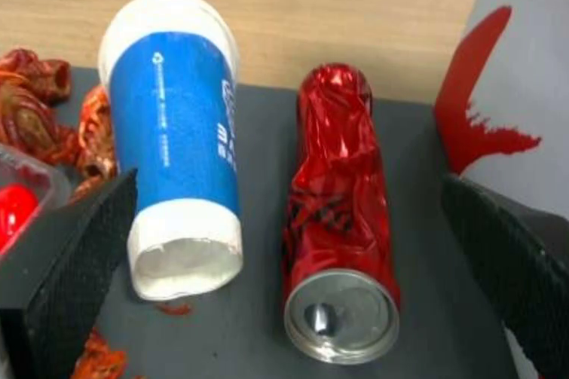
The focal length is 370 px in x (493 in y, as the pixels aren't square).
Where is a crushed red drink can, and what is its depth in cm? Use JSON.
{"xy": [342, 293], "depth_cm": 16.8}
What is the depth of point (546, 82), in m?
0.160
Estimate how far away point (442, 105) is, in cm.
28.9
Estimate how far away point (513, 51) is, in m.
0.192
